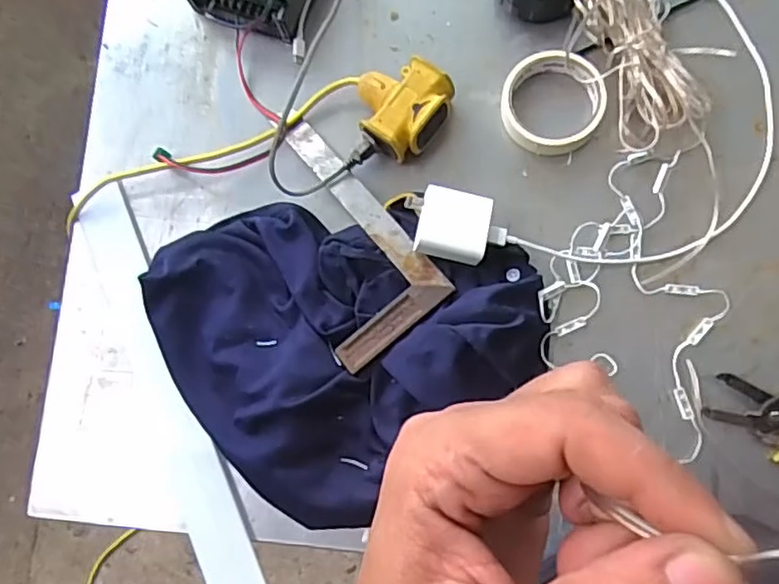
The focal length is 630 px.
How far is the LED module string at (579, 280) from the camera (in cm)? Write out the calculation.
Opposite edges: (631, 154), (690, 462)
True span ≈ 26.5 cm
Span in pixels = sqrt((690 - 631)^2 + (462 - 154)^2) = 314 px
Distance = focal length * true span / span in pixels = 630 * 26.5 / 314 = 53.2 cm
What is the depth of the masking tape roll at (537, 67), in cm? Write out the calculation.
Opposite edges: (500, 102), (607, 102)
True span ≈ 9.6 cm
Span in pixels = 607 - 500 = 107 px
Distance = focal length * true span / span in pixels = 630 * 9.6 / 107 = 56.5 cm
